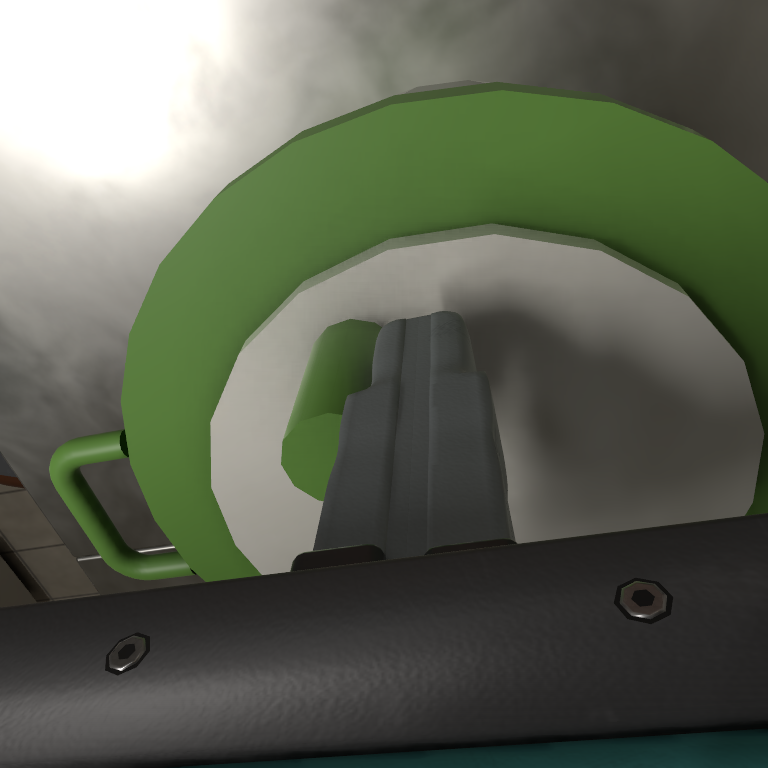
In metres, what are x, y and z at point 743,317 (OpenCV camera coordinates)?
(0.098, -0.018, 0.175)

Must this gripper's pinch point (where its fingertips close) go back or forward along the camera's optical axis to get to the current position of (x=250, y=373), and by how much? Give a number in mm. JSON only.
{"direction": "forward", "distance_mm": 31}

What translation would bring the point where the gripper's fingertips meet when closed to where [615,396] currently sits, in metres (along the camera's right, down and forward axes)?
(0.055, 0.011, 0.028)

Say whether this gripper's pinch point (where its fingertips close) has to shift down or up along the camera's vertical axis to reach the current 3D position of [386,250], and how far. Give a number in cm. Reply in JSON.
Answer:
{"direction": "up", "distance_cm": 2.6}

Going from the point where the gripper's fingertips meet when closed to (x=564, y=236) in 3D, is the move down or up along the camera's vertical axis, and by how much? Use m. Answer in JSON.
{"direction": "up", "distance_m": 0.030}

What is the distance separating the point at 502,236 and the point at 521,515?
3.69 inches

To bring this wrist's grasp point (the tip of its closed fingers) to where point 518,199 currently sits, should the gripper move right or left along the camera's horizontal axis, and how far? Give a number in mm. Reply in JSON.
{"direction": "right", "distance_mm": 24}

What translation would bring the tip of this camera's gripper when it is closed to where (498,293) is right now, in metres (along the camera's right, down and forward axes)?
(0.019, -0.016, 0.013)

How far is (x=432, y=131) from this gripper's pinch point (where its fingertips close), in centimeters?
5.3

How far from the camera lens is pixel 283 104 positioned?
29.0 cm

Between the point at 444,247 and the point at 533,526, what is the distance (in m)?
0.100

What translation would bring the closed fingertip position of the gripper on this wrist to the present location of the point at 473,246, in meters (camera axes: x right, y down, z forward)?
(0.012, -0.027, 0.007)

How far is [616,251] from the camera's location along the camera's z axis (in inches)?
6.51

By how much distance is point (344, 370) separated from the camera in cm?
15.0

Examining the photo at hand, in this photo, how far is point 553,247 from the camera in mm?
158

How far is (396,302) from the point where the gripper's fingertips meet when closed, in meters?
0.023

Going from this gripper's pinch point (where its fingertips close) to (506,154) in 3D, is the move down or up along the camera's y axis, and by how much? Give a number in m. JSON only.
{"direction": "up", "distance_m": 0.048}

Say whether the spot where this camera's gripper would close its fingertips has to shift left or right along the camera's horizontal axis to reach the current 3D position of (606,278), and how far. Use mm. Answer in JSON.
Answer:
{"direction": "right", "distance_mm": 46}

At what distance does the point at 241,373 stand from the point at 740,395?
14.0cm

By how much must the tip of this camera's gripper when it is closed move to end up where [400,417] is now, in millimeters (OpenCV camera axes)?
(-8, 13, -39)
